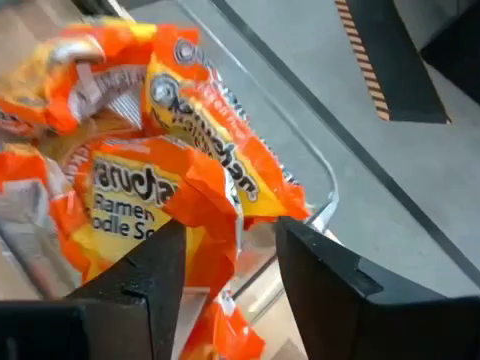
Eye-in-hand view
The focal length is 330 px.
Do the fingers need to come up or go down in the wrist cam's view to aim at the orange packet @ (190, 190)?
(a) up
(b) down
(a) up
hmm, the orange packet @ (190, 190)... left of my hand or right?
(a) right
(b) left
(b) left
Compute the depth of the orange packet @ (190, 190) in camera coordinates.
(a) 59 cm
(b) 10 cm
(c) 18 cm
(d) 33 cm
(b) 10 cm
